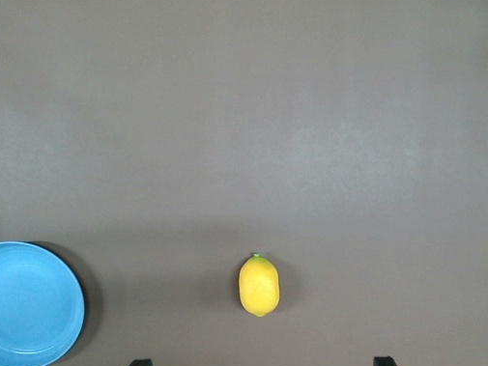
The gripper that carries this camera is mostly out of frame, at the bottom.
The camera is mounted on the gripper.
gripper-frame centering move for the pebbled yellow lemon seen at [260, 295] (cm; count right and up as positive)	-2.7, -8.0
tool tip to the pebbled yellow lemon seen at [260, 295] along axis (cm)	36.3
